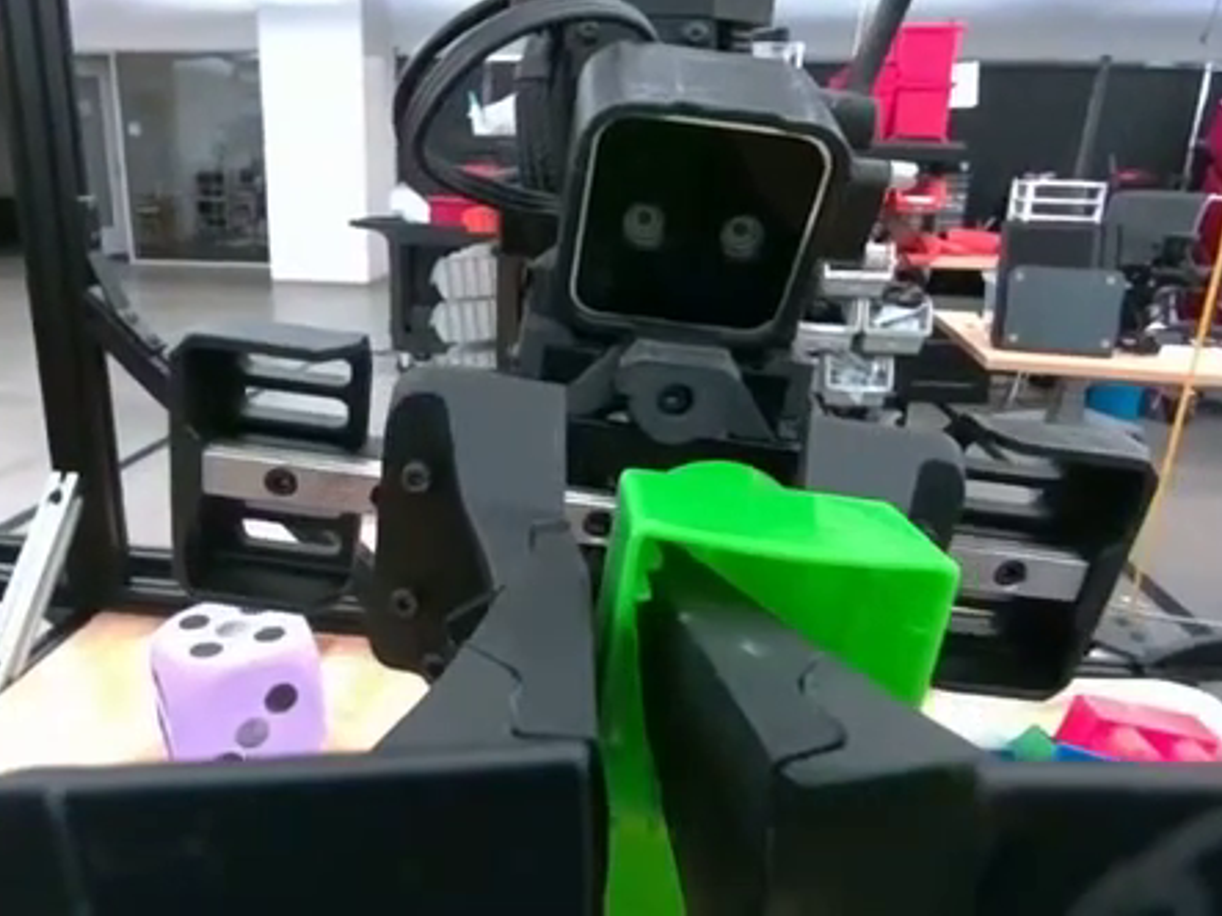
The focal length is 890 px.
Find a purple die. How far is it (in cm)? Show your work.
Position in the image: (235, 655)
Opposite edges: (154, 685), (322, 676)
Size in the image = sqrt((322 - 154)^2 + (685 - 676)^2) = 168 px
Actual size: about 8.3 cm
Distance = focal length * actual size / size in the image = 890 * 8.3 / 168 = 44.0 cm
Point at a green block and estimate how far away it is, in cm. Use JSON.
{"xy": [828, 558], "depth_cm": 8.8}
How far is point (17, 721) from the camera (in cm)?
52.3
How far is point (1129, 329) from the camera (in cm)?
214.6
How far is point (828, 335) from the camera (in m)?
2.094
